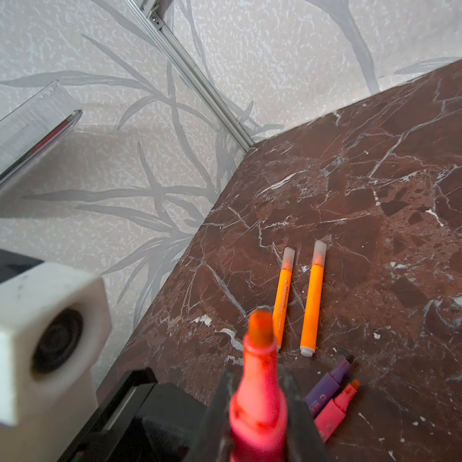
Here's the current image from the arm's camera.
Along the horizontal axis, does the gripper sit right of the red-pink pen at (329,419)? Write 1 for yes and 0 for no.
0
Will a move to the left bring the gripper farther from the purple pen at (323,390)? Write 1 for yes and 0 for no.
1
